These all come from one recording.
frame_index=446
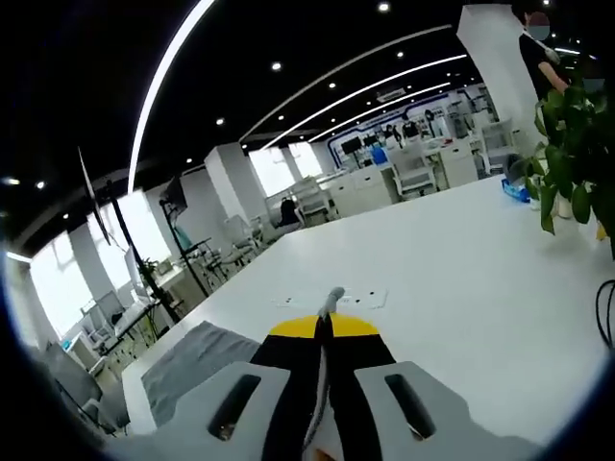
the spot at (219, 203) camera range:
4.99 metres
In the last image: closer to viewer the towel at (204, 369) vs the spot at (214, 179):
The towel at (204, 369)
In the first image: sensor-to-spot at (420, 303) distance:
0.30 metres
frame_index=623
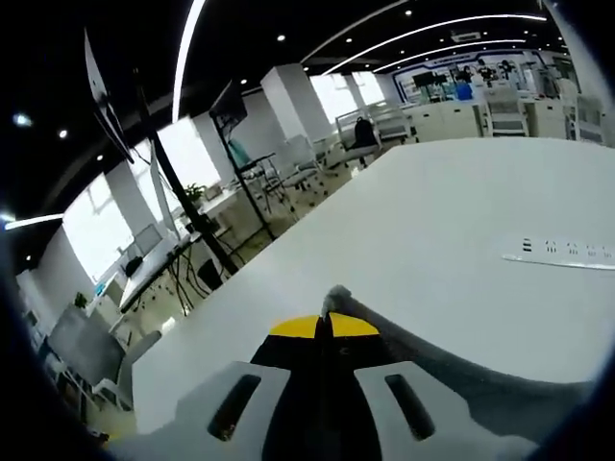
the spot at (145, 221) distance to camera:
3.13 metres
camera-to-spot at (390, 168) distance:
0.60 metres
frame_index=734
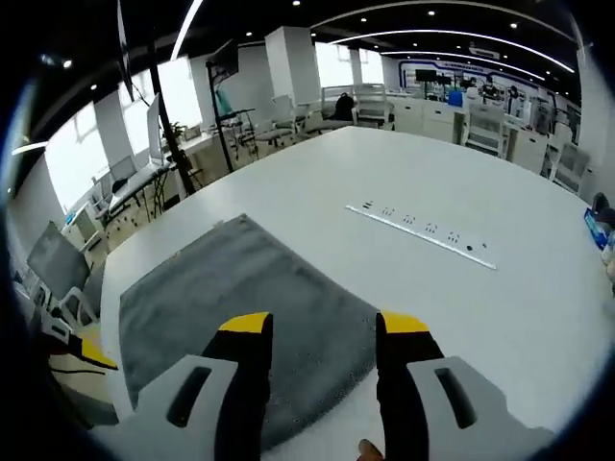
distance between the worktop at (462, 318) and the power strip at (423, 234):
0.15 metres
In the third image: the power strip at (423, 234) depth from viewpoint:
0.29 metres
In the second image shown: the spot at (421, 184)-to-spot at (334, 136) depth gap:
2.81 metres
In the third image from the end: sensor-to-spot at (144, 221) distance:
3.43 metres
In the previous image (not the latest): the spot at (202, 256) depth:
1.97 metres
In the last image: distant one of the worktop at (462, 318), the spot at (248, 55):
The spot at (248, 55)
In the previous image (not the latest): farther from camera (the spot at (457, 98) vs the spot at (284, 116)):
The spot at (284, 116)
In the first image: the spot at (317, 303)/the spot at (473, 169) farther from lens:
The spot at (473, 169)
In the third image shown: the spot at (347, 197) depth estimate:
0.41 metres
